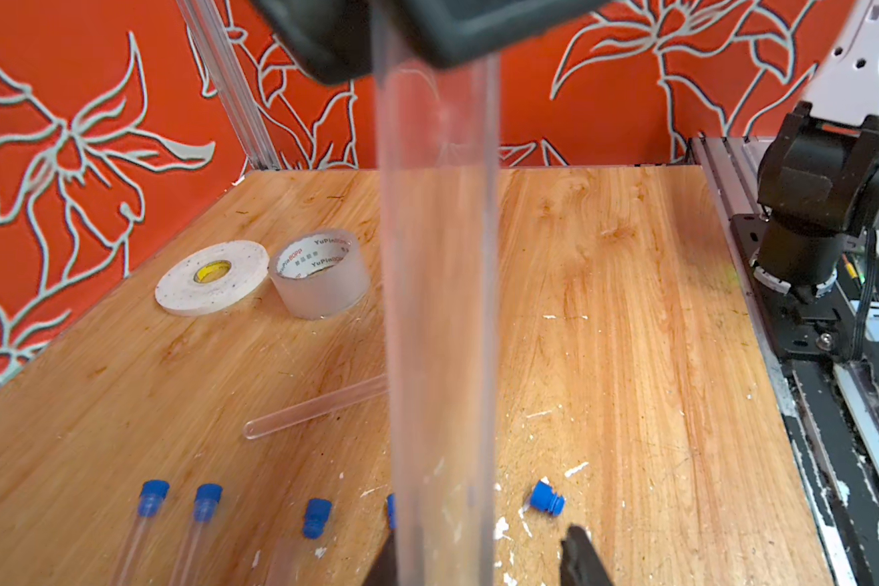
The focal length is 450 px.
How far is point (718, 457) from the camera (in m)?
0.31
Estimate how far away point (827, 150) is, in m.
0.33
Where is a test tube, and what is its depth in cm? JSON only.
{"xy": [156, 488], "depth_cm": 33.4}
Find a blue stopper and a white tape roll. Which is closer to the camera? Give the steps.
Blue stopper: pixel (544, 499), depth ≈ 29.6 cm
White tape roll: pixel (316, 282), depth ≈ 44.9 cm
Depths: 29.6 < 44.9
Answer: blue stopper
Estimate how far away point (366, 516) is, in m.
0.31
